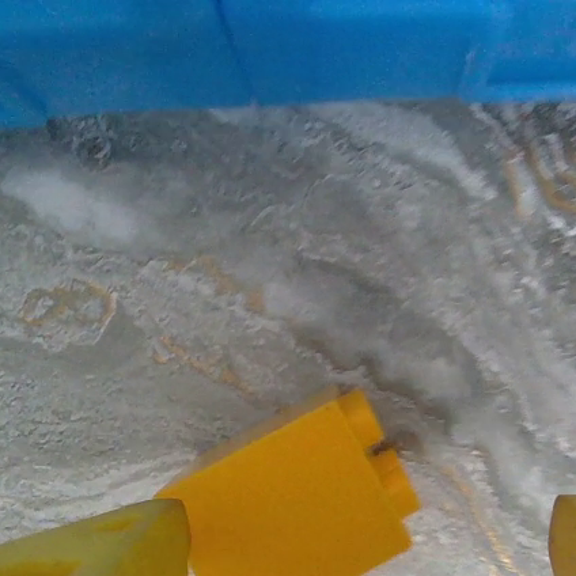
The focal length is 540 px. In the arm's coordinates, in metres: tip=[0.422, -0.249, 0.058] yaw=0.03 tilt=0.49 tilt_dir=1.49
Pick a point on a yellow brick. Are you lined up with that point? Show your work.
Yellow brick: pixel (292, 523)
Going straight down, the gripper lands at: (365, 517)
Gap right in the picture: about -0.014 m
Gap up in the picture: about -0.001 m
Picture right, in the arm's axes = (cos(yaw), sin(yaw)) = (cos(0.03), sin(0.03)) = (1.000, 0.030)
Picture up, in the arm's axes = (-sin(yaw), cos(yaw)) = (-0.030, 1.000)
Move = gap right * picture right + gap up * picture up = -0.014 * (1.000, 0.030) + (-0.001) * (-0.030, 1.000) = (-0.014, -0.001) m
Goal = tip + move = (0.422, -0.249) + (-0.014, -0.001) = (0.408, -0.250) m
Length of the move = sqrt((-0.014)^2 + (-0.001)^2) = 0.014 m
Lined up (within 0.02 m)? 0.014 < 0.02, so yes
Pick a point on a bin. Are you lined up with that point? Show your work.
Bin: pixel (326, 48)
Going straight down, the gripper lands at: (365, 517)
Gap right in the picture: about -0.007 m
Gap up in the picture: about 0.080 m
Picture right, in the arm's axes = (cos(yaw), sin(yaw)) = (cos(0.03), sin(0.03)) = (1.000, 0.030)
Picture up, in the arm's axes = (-sin(yaw), cos(yaw)) = (-0.030, 1.000)
Move = gap right * picture right + gap up * picture up = -0.007 * (1.000, 0.030) + 0.080 * (-0.030, 1.000) = (-0.009, 0.080) m
Goal = tip + move = (0.422, -0.249) + (-0.009, 0.080) = (0.413, -0.169) m
Length of the move = sqrt((-0.009)^2 + 0.080^2) = 0.081 m
Lined up (within 0.02 m)? 0.081 >= 0.02, so no
